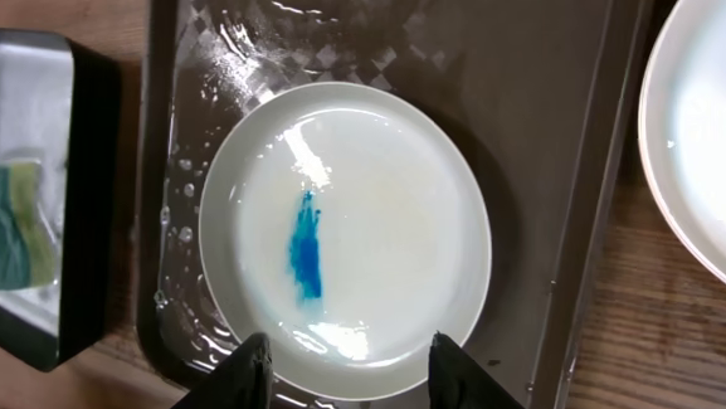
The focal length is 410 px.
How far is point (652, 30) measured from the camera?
0.618 feet

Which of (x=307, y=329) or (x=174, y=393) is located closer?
(x=307, y=329)

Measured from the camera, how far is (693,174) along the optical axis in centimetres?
18.6

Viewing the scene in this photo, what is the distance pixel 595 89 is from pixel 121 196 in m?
0.339

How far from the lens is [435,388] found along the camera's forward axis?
87 mm

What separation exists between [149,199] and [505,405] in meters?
0.309

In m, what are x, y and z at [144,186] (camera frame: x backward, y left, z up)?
(-0.304, 0.167, 0.013)

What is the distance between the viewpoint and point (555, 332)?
214 mm

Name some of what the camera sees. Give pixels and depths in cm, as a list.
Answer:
- plain white plate [706, 128]: 18.4 cm

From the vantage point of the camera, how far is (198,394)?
2.50 inches

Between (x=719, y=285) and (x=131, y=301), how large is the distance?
1.262ft

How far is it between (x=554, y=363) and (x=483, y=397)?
0.178m

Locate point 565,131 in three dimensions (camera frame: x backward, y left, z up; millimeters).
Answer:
(-205, -100, 36)

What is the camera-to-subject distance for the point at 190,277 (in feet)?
1.001

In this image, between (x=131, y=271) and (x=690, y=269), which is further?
(x=131, y=271)

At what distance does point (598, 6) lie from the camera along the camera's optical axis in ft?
0.643

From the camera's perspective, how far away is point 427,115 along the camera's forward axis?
23.0 centimetres
